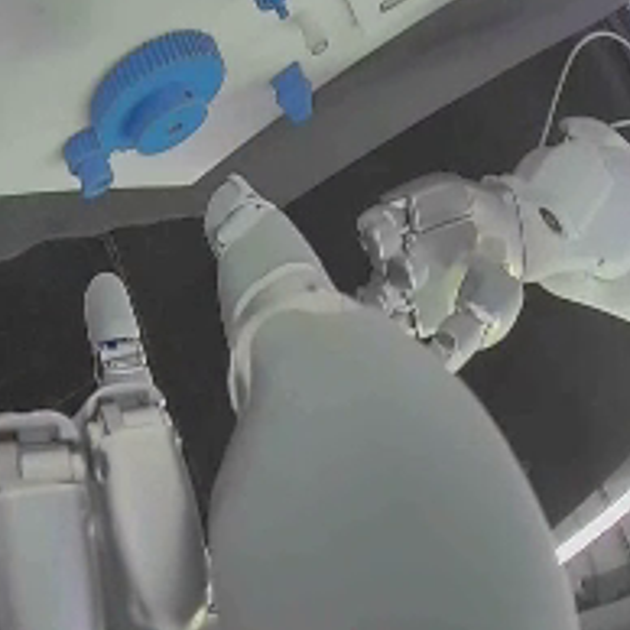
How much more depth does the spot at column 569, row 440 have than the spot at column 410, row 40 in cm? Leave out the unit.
91
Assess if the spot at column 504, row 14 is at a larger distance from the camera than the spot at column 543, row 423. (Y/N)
N
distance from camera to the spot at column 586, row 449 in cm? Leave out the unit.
124
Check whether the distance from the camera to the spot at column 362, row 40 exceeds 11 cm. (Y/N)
Y
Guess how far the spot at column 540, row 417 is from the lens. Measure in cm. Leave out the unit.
118
